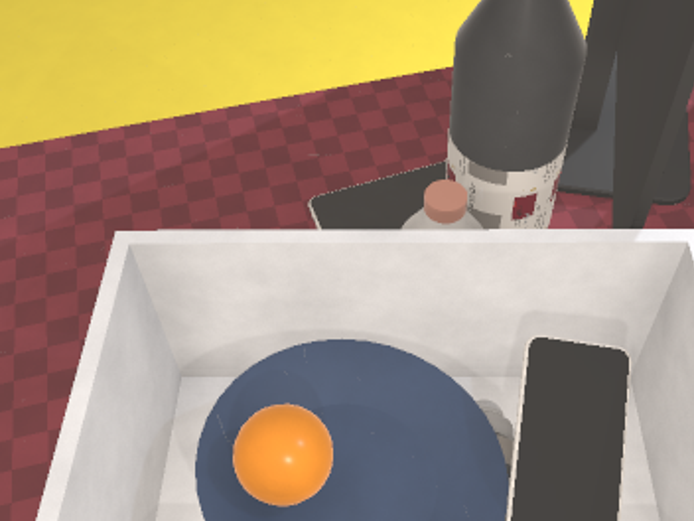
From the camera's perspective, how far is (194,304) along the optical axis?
0.59m

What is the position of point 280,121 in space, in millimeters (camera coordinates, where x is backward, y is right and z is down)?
(-857, -68, -144)

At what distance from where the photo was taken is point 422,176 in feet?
2.58

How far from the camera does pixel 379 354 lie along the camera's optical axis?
58.5 cm

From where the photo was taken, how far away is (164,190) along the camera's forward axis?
80.3cm

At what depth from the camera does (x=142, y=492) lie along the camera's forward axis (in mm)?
565

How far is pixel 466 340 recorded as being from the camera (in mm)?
614

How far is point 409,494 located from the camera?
20.80 inches

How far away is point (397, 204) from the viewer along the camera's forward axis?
767mm

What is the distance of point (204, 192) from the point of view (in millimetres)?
799
